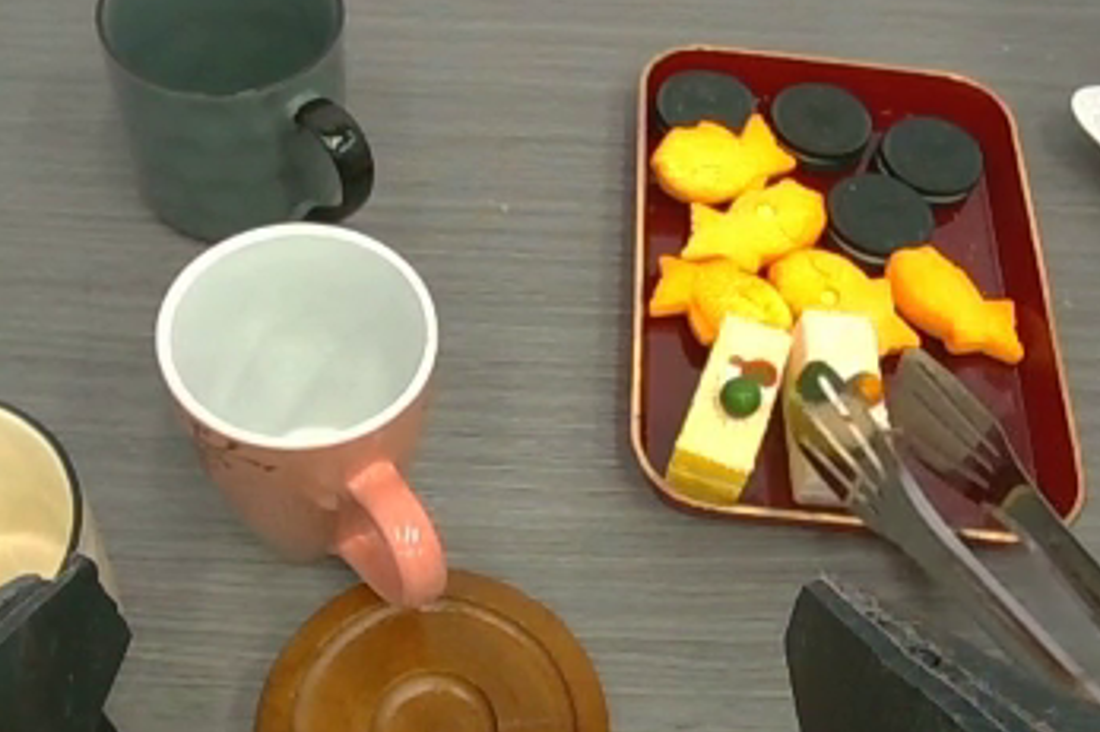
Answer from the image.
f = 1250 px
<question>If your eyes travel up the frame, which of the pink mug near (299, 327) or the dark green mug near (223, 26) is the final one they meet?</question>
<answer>The dark green mug</answer>
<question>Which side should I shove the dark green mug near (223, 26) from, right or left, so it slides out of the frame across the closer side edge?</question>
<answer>Right</answer>
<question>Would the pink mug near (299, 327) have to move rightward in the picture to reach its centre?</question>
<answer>Yes</answer>
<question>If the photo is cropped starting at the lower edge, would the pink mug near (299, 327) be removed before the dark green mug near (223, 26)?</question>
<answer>Yes</answer>
